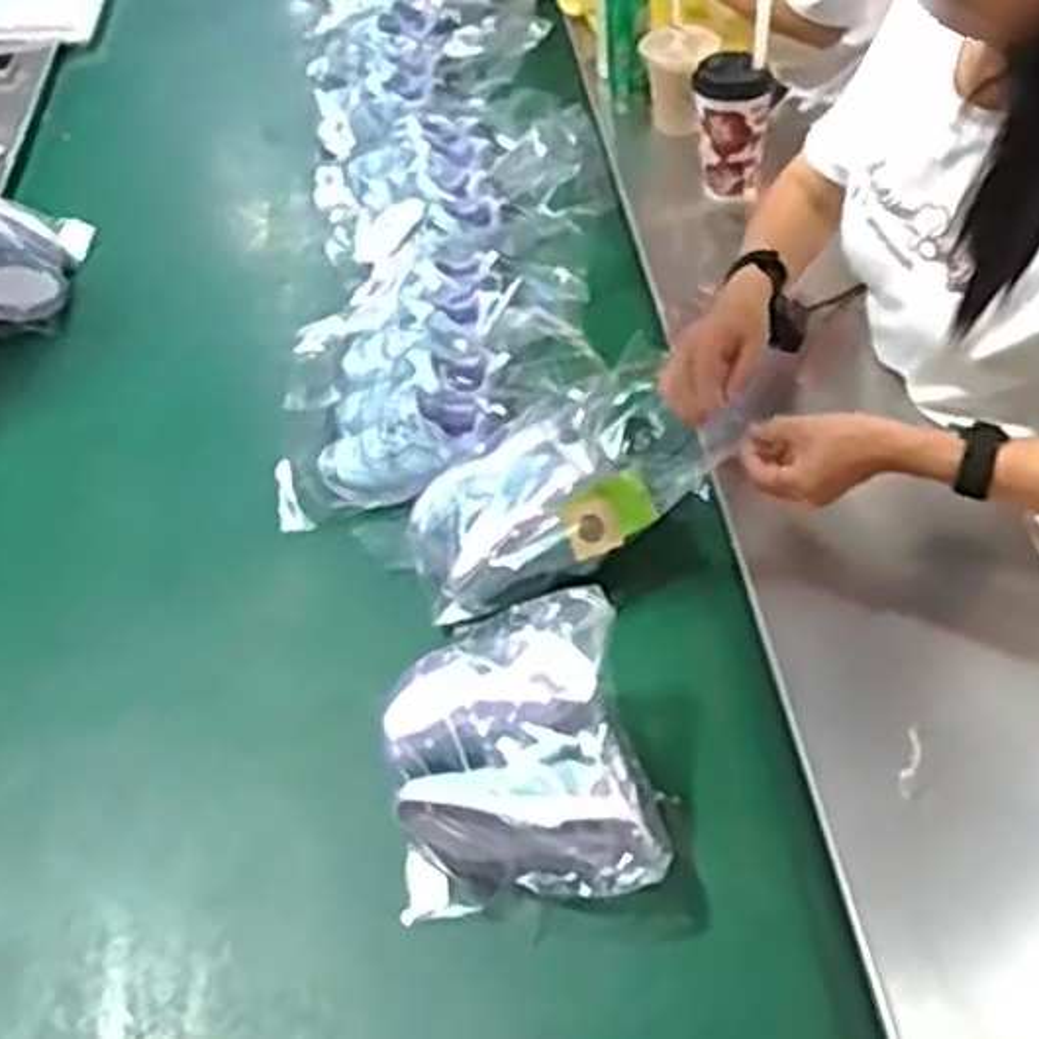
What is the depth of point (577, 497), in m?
1.042
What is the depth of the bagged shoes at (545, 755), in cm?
90.7
